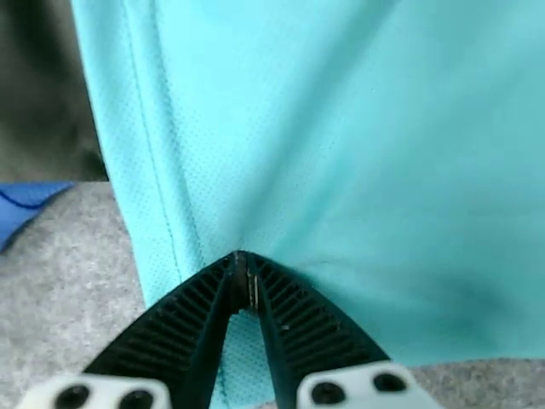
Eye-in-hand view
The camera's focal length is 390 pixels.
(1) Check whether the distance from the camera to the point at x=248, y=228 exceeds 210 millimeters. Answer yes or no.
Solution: No
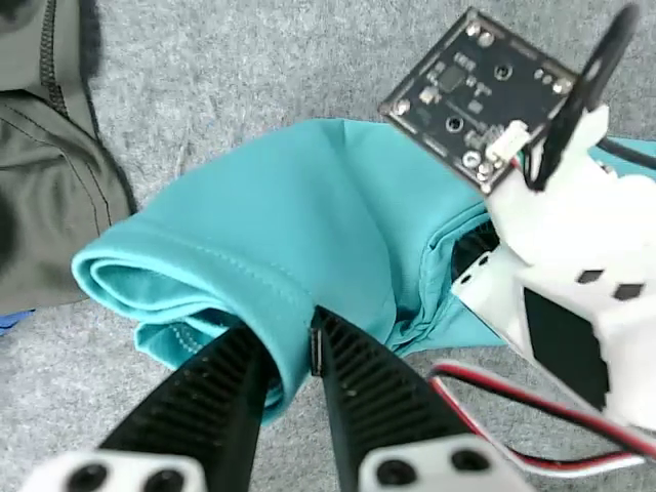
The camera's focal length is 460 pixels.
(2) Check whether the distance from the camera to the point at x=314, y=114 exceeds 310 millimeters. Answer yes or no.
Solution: No
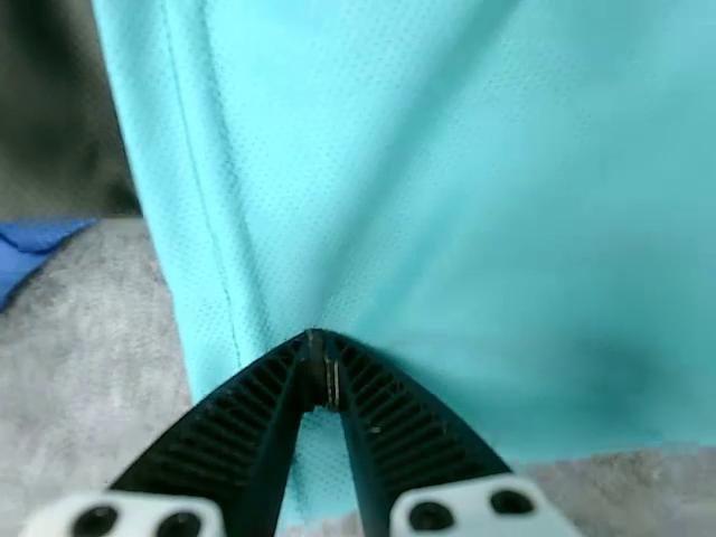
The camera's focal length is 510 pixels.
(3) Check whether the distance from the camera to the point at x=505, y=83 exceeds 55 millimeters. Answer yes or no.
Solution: Yes
